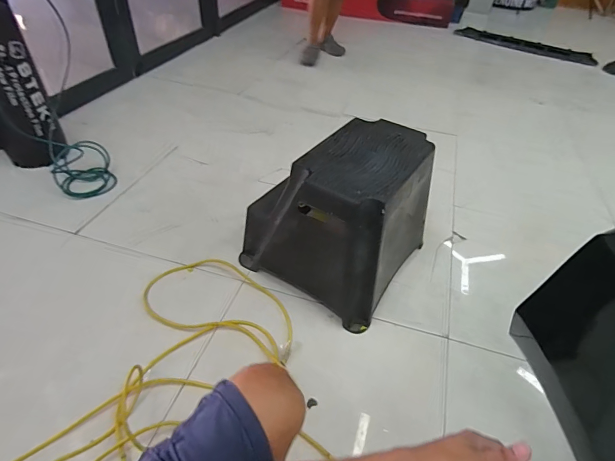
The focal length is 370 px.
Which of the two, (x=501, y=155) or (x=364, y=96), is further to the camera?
(x=364, y=96)

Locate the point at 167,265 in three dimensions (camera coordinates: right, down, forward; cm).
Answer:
(-40.4, 10.1, 109.5)

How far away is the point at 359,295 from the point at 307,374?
0.230m

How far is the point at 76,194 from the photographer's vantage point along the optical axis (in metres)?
1.390

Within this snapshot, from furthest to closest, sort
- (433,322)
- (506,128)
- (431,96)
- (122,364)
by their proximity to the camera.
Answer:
(431,96) > (506,128) > (433,322) > (122,364)

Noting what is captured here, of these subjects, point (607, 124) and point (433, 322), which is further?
point (607, 124)

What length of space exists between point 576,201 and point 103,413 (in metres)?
1.739

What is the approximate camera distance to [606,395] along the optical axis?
48.0 centimetres

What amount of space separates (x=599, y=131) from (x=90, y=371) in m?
2.399

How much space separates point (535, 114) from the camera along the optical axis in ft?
6.854

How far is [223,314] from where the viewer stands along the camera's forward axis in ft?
3.394

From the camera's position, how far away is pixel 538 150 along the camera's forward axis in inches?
69.64

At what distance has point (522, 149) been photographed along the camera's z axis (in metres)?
1.789

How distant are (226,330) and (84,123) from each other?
1255mm

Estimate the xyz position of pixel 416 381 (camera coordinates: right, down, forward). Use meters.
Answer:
(0.269, 0.372, 0.918)

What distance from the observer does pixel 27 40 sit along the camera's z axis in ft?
4.257

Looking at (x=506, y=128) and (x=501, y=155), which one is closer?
(x=501, y=155)

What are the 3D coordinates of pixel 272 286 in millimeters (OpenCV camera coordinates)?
(-103, 164, 1107)

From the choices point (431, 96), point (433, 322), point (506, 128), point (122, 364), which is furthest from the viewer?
point (431, 96)

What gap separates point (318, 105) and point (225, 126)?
54.1 cm

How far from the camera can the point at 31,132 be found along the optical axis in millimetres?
1389

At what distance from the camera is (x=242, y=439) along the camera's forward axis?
0.372 meters

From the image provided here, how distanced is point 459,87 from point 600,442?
7.837 feet
